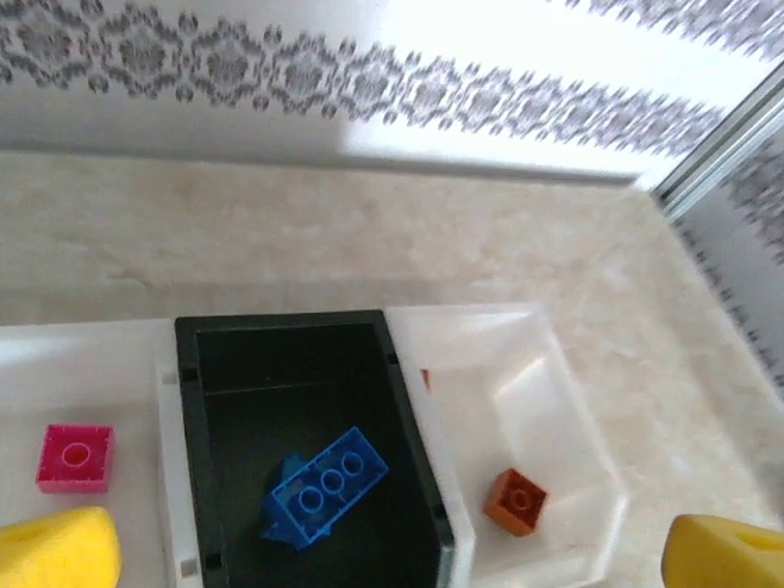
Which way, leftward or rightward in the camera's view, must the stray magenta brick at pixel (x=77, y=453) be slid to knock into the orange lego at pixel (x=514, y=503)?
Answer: rightward
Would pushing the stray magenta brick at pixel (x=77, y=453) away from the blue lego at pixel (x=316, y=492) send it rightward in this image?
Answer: no
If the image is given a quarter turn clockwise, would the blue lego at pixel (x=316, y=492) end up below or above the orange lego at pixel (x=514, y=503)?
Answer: above
